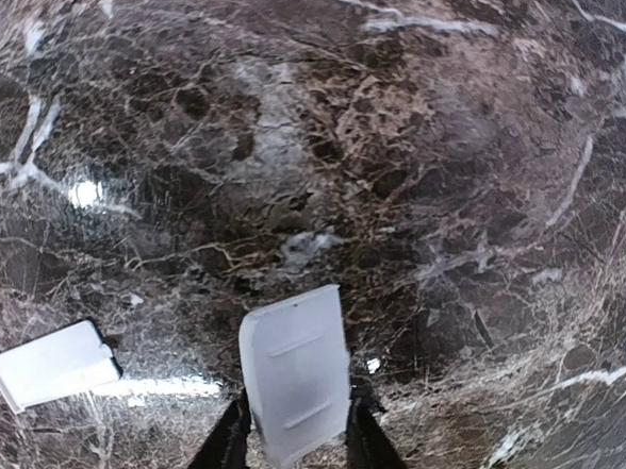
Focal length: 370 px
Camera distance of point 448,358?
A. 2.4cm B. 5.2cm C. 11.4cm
C
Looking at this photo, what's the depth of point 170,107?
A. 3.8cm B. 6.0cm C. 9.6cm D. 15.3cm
C
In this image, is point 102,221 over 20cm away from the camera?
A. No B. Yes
A
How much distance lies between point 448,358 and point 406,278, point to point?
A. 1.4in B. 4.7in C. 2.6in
A
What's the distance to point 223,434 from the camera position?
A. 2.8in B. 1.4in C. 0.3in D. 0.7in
A
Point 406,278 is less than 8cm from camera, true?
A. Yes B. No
B
